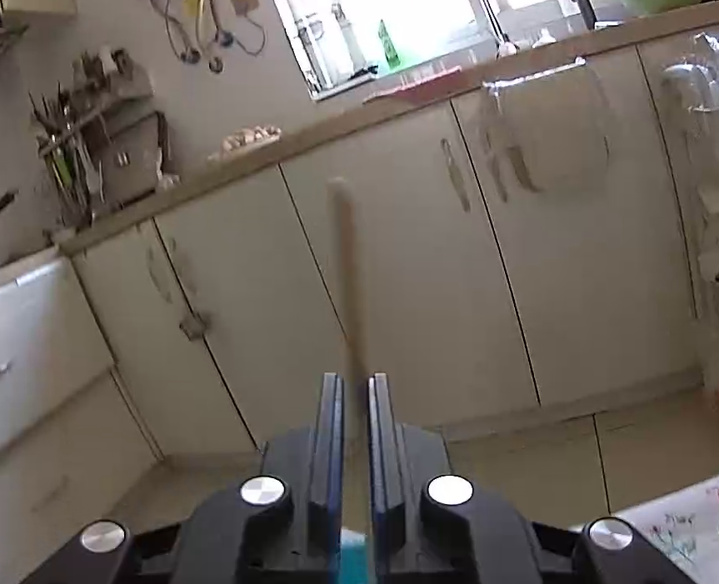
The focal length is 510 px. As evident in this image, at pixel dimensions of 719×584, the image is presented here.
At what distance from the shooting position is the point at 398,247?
0.998 meters

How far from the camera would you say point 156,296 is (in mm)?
1208

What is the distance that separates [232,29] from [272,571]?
1.675 meters

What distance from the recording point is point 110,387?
131.0cm

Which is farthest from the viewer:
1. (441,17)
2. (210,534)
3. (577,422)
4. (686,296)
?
(441,17)

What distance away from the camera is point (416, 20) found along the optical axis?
134.4 cm

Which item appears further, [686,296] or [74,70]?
[74,70]

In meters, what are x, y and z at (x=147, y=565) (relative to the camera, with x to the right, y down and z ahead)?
(-0.033, 0.043, 0.068)

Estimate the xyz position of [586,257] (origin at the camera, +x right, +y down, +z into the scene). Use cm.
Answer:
(42.5, -6.2, 89.5)

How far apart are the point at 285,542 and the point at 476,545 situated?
2.9 cm

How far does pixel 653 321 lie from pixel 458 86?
1.943ft

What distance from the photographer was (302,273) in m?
1.077

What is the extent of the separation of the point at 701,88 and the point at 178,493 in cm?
151.7

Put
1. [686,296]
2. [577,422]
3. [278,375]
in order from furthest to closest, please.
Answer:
[278,375] > [577,422] > [686,296]

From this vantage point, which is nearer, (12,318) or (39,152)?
(12,318)

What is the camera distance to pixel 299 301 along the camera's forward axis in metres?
1.102

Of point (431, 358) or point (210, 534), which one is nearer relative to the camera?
point (210, 534)

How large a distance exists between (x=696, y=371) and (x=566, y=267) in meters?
0.384

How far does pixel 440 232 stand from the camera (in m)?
0.964

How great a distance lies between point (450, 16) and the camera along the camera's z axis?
131.4cm

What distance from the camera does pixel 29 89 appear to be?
162.3 centimetres

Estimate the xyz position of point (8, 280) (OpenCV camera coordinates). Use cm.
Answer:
(-86.6, -1.8, 105.4)

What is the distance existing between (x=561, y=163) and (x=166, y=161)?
4.192 ft
